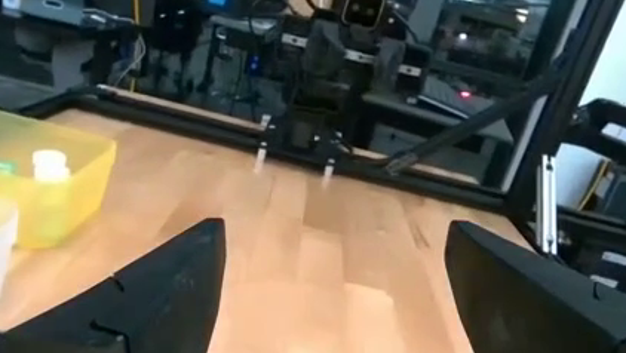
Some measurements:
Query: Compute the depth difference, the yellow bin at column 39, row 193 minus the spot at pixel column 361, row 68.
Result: -202mm
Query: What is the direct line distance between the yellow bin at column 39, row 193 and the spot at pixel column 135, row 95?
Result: 528mm
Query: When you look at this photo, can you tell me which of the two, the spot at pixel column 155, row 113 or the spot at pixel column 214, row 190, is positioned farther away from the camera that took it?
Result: the spot at pixel column 155, row 113
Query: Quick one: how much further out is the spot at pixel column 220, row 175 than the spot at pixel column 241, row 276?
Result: 200mm
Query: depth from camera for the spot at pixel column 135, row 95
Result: 866mm
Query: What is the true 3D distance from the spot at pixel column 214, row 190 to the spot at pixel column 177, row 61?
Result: 2826mm
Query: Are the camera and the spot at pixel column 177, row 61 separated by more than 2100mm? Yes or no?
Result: yes
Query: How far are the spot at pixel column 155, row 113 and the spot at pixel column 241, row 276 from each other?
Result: 450mm
